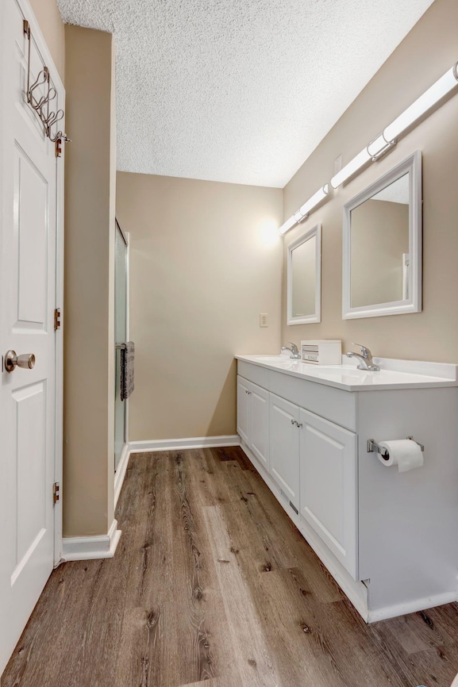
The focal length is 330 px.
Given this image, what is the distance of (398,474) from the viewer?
1.20 m

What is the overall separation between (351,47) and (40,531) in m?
2.51

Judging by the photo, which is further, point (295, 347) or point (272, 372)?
point (295, 347)

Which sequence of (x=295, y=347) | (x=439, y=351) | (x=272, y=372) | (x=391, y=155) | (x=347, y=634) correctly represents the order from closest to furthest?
(x=347, y=634)
(x=439, y=351)
(x=391, y=155)
(x=272, y=372)
(x=295, y=347)

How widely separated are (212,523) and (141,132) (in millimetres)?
2487

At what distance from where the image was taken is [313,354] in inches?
83.2

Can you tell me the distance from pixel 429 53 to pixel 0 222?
1782 mm

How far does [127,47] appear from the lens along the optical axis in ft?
5.22

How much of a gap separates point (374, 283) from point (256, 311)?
1365mm

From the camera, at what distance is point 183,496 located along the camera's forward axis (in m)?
2.05

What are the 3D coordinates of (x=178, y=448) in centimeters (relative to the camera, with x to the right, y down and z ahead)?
(-43, 88, 287)

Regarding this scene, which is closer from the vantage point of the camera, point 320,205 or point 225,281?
point 320,205

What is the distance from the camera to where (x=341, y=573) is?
133 cm

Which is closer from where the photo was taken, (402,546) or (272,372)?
(402,546)

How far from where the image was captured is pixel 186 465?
253cm

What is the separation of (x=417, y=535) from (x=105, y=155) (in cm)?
199

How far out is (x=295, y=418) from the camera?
1671 mm

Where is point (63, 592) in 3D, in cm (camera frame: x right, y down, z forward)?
(-63, 94, 131)

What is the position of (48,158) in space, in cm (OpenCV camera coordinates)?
(-70, -72, 127)

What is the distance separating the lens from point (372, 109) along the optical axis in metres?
1.73

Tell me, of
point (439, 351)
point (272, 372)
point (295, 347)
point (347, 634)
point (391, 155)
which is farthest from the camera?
point (295, 347)

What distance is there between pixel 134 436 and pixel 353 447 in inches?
81.9

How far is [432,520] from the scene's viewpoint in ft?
4.08
